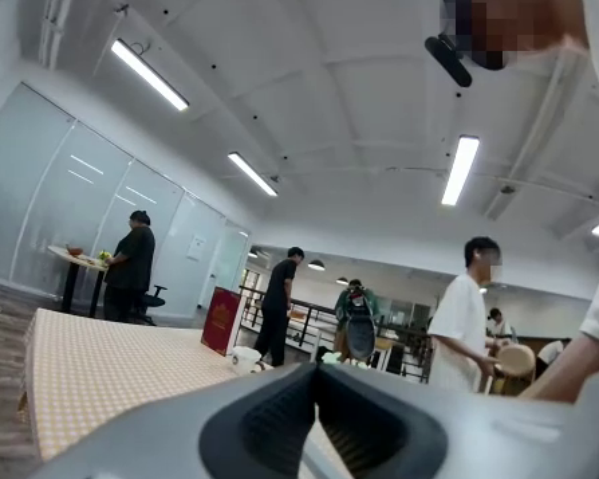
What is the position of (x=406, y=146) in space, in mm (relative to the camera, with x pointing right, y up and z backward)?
(1647, 1481, -2823)

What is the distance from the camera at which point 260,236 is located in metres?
4.998

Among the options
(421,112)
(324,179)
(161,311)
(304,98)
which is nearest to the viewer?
(421,112)

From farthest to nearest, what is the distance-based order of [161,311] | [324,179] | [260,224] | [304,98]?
[260,224] → [324,179] → [161,311] → [304,98]

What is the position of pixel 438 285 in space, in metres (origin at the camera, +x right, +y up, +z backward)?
(3.405, -1.057, -4.229)

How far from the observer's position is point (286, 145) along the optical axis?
3.696m

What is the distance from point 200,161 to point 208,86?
4.909 ft

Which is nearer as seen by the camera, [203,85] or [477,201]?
[203,85]

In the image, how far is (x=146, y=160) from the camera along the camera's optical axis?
9.024 feet

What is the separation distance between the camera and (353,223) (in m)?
4.087

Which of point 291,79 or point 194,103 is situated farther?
point 194,103

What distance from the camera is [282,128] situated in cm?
330.6

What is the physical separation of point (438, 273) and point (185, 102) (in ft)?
14.927

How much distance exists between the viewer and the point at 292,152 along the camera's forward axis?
3.790 metres

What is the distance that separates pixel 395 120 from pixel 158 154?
368.5 cm

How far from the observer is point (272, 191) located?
11.923 feet

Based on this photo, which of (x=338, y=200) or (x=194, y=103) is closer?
(x=194, y=103)

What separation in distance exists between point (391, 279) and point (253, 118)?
466.7cm

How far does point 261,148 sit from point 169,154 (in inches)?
63.64

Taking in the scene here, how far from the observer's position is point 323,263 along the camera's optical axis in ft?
18.110

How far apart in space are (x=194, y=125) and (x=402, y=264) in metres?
4.630

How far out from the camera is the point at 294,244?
14.785 ft

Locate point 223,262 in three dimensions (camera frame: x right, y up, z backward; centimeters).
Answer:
(-173.5, -49.7, -442.3)
